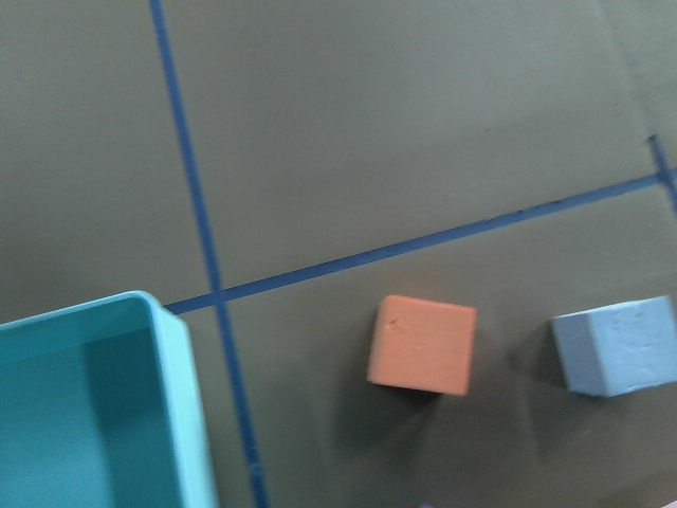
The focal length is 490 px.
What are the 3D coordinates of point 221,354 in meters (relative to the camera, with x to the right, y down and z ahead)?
(-0.094, 0.077, 0.393)

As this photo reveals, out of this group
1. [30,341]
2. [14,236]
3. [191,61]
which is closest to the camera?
[30,341]

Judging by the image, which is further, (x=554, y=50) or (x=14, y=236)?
(x=554, y=50)

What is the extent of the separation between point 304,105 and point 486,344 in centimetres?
25.7

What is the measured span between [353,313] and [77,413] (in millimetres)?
228

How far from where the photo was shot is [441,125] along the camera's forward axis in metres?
0.436

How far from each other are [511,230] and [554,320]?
8.2 centimetres

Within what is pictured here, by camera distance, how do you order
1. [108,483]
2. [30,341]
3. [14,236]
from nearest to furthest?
[30,341]
[108,483]
[14,236]

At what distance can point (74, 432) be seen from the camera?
1.236 feet

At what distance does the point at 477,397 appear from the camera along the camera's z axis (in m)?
0.395

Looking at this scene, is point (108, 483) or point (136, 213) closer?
point (108, 483)

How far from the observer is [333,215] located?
1.370ft

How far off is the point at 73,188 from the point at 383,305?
0.910 feet

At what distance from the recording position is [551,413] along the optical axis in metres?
0.395

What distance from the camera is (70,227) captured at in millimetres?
406

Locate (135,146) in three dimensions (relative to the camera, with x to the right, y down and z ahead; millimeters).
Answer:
(-174, -95, 422)

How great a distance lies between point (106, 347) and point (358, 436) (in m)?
0.211

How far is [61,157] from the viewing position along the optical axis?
1.370 ft

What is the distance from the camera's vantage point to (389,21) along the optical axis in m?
0.453

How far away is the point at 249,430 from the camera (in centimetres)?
38.3

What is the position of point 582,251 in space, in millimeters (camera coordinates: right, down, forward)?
(208, -5, 421)

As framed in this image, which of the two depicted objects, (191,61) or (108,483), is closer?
(108,483)

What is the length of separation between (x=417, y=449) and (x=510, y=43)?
36.7 cm
